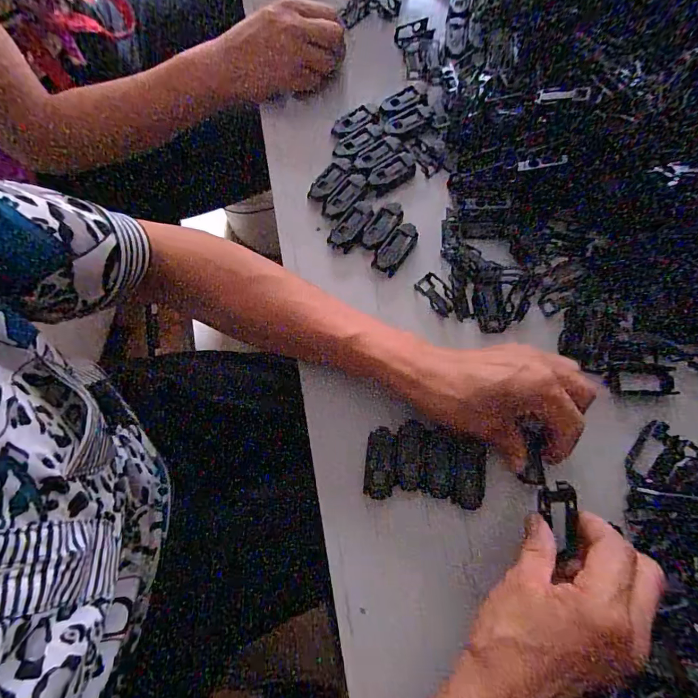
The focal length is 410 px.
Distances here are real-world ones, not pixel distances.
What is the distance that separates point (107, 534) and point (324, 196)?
1.016ft

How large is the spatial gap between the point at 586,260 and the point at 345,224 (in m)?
0.207

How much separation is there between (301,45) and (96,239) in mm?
292

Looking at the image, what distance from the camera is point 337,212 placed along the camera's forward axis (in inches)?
14.45

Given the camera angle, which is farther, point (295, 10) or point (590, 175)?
point (295, 10)

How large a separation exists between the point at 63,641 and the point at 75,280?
19.3 centimetres

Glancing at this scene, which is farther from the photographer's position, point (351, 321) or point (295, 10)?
point (295, 10)

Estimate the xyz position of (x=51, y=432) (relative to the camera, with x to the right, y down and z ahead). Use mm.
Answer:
(-165, 46, 226)

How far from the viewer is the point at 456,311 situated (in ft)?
1.136

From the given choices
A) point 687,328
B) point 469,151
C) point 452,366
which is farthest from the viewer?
point 469,151

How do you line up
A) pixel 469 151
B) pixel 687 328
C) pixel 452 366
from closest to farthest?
1. pixel 452 366
2. pixel 687 328
3. pixel 469 151

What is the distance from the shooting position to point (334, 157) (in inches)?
15.08

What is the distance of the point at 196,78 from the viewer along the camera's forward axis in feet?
1.313

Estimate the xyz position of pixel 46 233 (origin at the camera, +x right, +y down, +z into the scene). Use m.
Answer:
(-0.166, -0.063, 0.222)

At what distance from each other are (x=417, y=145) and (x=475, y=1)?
0.201 m

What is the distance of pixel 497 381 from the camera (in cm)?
26.2

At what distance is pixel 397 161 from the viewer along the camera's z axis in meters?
0.379

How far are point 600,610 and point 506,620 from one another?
0.156 feet

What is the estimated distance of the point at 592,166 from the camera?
0.331 metres

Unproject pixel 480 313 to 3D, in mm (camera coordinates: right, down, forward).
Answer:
(112, -30, 345)

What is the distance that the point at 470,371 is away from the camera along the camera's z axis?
0.890 ft

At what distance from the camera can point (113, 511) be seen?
264 millimetres

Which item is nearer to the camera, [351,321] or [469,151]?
[351,321]
